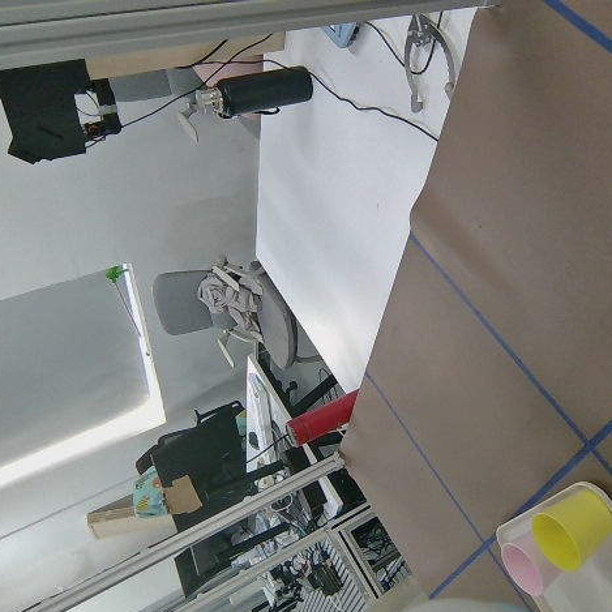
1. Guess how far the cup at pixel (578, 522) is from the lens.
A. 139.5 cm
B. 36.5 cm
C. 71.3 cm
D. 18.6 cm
C.
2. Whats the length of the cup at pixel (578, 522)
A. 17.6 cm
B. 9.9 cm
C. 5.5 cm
B.
